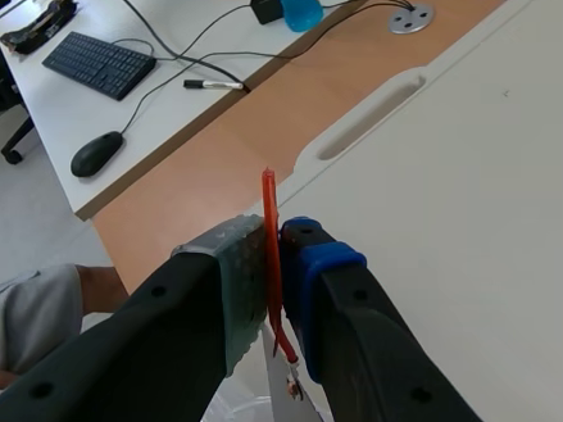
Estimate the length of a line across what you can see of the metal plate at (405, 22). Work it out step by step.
Real span ≈ 7.1 cm
Opposite edges: (389, 26), (433, 12)
Span in the image = sqrt((433 - 389)^2 + (26 - 12)^2) = 46 px
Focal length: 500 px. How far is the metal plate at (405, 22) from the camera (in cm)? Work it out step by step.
Distance = focal length * real span / span in the image = 500 * 7.1 / 46 = 77.2 cm
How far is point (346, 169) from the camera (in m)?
0.356
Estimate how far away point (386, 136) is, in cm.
36.2
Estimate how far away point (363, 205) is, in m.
0.335
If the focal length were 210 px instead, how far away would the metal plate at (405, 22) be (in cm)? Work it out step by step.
Distance = focal length * real span / span in the image = 210 * 7.1 / 46 = 32.4 cm
